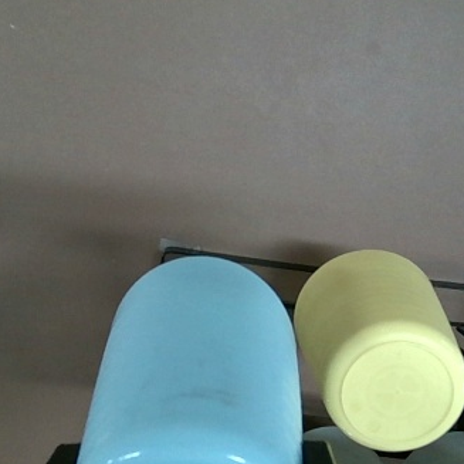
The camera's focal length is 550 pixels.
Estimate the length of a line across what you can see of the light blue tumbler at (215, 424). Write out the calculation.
Physical size ≈ 5.7 cm
Opposite edges: (87, 424), (301, 424)
Apparent size = 301 - 87 = 214 px
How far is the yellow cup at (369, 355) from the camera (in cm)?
22.6
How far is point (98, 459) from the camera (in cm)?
12.9
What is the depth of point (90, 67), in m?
0.335
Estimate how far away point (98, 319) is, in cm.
37.2
